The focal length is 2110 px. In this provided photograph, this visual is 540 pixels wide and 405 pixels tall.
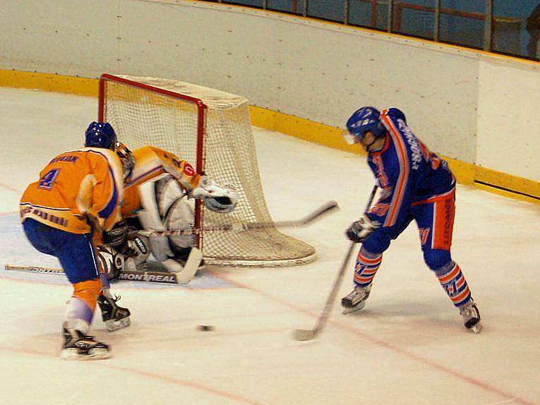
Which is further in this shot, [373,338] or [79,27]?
[79,27]

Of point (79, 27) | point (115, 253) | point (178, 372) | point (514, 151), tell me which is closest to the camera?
point (178, 372)

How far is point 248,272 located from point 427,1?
5.81m

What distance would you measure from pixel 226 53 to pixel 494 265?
29.0ft

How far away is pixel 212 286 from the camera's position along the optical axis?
37.7 feet

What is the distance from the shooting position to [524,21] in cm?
1555

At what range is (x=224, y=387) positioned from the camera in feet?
28.5

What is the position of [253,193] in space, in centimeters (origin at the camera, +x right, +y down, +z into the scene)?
(-10, -5, 1253)

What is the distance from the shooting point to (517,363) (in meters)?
9.41

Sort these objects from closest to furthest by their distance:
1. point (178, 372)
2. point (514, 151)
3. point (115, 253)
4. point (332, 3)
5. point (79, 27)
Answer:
point (178, 372) < point (115, 253) < point (514, 151) < point (332, 3) < point (79, 27)

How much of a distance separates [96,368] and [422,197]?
1963 millimetres

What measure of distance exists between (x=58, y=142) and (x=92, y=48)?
4279 mm

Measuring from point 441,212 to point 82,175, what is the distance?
185 centimetres

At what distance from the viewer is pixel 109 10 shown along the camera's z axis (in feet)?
74.2

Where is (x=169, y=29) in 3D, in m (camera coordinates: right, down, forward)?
(-1.05, -1.80, 21.91)

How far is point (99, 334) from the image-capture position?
32.3 ft

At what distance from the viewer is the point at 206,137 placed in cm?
1196

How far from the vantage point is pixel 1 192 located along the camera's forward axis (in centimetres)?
1527

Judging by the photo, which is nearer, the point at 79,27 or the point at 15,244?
the point at 15,244

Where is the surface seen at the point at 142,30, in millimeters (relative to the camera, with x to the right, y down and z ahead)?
(-1339, -1812, 22283)

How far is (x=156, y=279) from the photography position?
11.4 meters

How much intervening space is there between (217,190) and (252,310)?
0.97 m

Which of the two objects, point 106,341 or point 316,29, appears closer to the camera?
point 106,341
